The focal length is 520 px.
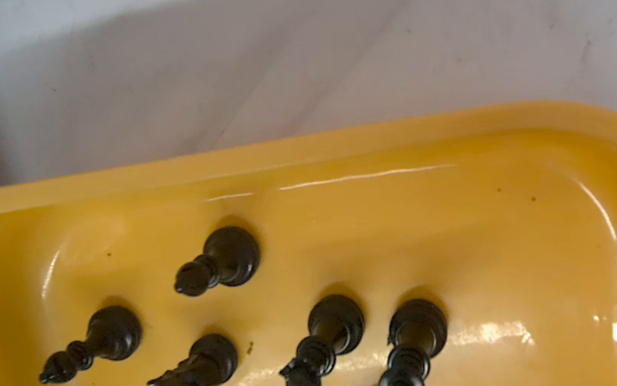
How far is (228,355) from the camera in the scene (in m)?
0.196

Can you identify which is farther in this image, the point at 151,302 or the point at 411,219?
the point at 151,302

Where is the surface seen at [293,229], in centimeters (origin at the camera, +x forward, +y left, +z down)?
(18.2, 0.3, 1.2)

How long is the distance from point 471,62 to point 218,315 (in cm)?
12.3

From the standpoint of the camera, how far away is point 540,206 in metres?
0.152

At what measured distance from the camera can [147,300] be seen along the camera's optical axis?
0.208 m

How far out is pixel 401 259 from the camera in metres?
0.171

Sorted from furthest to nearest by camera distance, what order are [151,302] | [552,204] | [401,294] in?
1. [151,302]
2. [401,294]
3. [552,204]

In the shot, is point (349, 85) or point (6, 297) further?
point (6, 297)

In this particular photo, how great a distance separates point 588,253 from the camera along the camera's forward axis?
0.149m

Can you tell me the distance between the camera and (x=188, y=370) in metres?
0.185

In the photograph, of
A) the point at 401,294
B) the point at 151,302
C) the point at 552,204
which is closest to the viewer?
the point at 552,204

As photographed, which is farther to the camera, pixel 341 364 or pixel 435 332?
pixel 341 364

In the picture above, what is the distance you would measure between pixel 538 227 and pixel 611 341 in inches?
1.73

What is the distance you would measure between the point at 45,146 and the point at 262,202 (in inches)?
3.40

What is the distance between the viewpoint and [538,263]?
0.509 ft

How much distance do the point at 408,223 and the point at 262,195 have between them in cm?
5.1

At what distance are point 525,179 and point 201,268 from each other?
0.103 metres

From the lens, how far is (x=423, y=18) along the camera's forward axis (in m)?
0.157

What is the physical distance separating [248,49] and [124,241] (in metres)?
0.082

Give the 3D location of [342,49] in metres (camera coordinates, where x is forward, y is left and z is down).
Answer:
(0.168, -0.013, -0.043)

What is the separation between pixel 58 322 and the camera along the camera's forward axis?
22.3 centimetres

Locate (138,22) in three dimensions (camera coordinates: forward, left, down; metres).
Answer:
(0.190, 0.054, -0.053)
